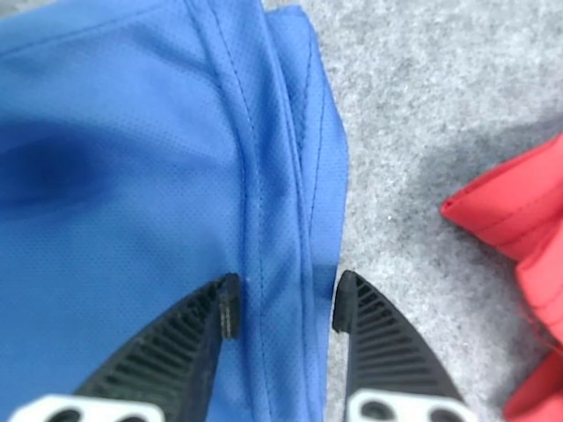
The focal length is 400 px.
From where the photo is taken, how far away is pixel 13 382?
131 millimetres

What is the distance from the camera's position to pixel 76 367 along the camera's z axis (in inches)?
4.93

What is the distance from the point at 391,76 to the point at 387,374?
0.300ft

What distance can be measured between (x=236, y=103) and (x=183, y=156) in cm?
2.2

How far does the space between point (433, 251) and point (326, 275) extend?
0.04 m

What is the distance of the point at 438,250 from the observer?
5.22 inches

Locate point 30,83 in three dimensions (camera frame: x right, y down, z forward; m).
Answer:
(-0.071, -0.036, 0.117)

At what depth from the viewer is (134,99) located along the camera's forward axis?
0.12 meters

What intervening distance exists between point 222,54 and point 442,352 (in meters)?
0.12

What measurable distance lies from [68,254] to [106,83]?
53 millimetres

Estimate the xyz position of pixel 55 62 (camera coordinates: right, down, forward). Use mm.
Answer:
(-64, -42, 117)

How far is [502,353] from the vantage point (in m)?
0.13

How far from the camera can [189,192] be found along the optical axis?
121 millimetres

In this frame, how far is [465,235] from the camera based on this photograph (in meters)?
0.13

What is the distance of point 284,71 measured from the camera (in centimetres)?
11.6

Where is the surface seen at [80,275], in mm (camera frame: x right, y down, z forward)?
(-61, 22, 125)

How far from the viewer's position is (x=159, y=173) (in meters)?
0.12

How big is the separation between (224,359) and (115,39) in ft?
0.33
